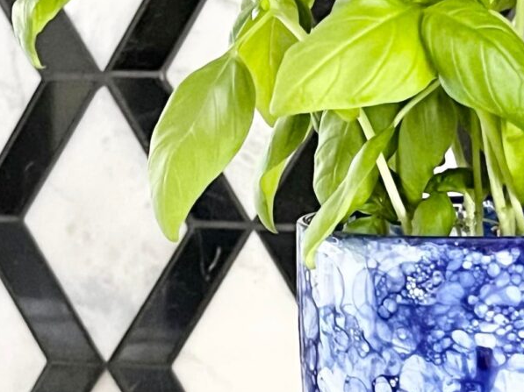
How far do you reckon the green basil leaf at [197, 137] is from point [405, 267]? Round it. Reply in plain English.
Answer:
Roughly 7 centimetres in a straight line.
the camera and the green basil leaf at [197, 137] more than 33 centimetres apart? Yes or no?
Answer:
yes
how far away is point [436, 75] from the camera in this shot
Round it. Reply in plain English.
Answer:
Depth: 52 centimetres.
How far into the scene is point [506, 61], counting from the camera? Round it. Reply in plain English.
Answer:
Depth: 49 centimetres.
